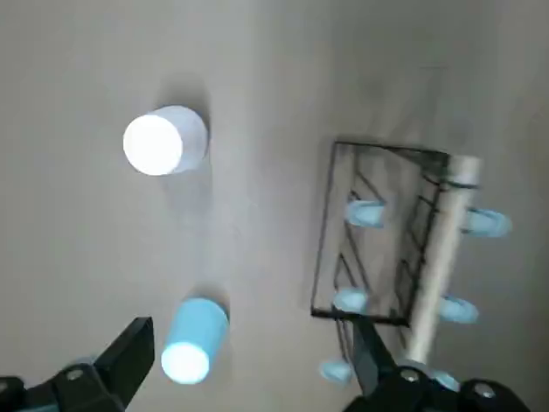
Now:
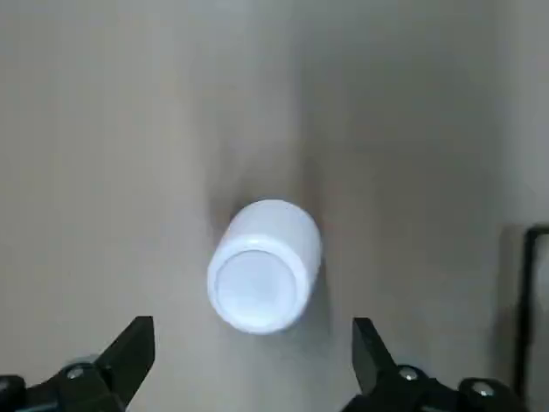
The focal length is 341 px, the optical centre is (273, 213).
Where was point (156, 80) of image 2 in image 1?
[100, 13]
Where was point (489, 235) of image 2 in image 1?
[310, 143]
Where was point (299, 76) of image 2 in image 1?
[197, 24]
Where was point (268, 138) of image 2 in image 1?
[176, 65]
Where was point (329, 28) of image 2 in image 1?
out of view
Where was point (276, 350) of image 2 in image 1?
[176, 208]
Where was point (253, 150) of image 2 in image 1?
[165, 71]
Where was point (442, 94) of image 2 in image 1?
[287, 48]
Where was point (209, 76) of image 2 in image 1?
[137, 16]
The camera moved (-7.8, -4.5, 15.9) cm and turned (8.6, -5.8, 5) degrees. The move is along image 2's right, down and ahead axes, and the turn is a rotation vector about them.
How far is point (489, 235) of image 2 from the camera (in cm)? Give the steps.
Match in image 1: (310, 143)
Lens distortion: small
Corrected for the turn = (310, 143) rotated by (-8.6, 5.8, -5) degrees = (340, 190)
Shift in x = 340 - 489 = -149 px
Pixels from centre = 340 - 273 = 67 px
Depth = (focal length * move right - pixels from centre * move ahead) / shift = (341 * (-7.8) - 67 * 15.9) / (-149) = (-2659.8 - 1065.3) / (-149) = -3725.1 / (-149) = 25.0 cm
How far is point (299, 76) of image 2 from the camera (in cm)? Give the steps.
Match in image 1: (197, 24)
Lens distortion: small
Corrected for the turn = (197, 24) rotated by (-8.6, 5.8, -5) degrees = (224, 94)
Shift in x = 224 - 299 = -75 px
Pixels from centre = 224 - 273 = -49 px
Depth = (focal length * move right - pixels from centre * move ahead) / shift = (341 * (-7.8) - (-49) * 15.9) / (-75) = (-2659.8 - (-779.1)) / (-75) = -1880.7 / (-75) = 25.1 cm
